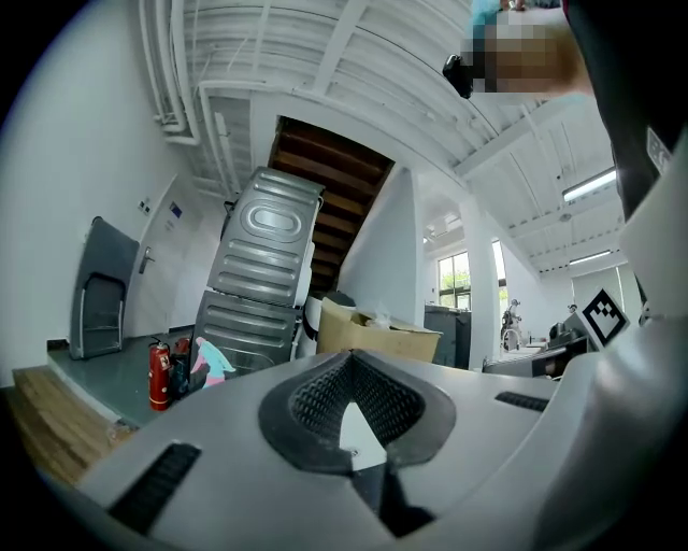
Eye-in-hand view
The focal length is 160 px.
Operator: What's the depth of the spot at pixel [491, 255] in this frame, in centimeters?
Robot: The depth is 138.8 centimeters.
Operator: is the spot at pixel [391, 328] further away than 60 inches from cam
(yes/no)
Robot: No
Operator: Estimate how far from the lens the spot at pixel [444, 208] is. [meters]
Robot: About 2.366 meters from the camera.
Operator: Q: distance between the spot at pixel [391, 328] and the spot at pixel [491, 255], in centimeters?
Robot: About 150.3 centimeters apart.
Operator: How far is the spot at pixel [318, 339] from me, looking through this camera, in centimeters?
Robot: Looks like 96.5 centimeters.
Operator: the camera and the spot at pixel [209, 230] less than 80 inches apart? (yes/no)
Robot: No
